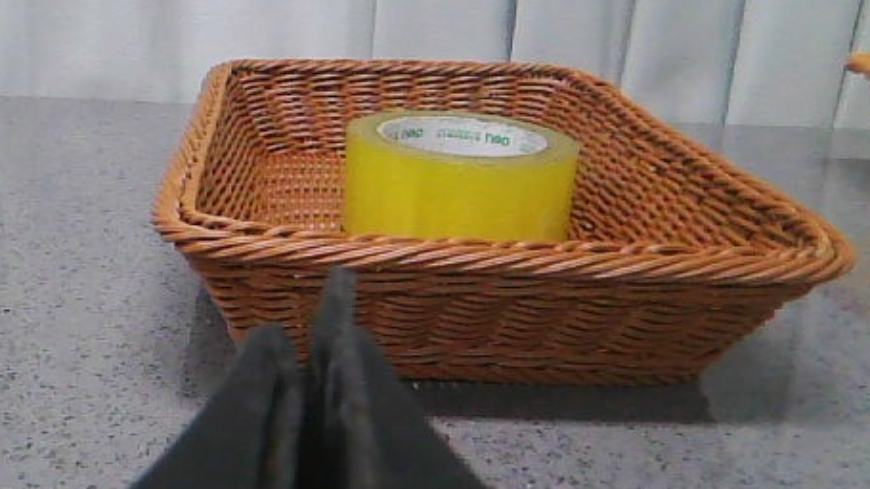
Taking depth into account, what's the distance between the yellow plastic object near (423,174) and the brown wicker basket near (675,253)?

12.8 cm

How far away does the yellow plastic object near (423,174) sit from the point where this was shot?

41.1 cm

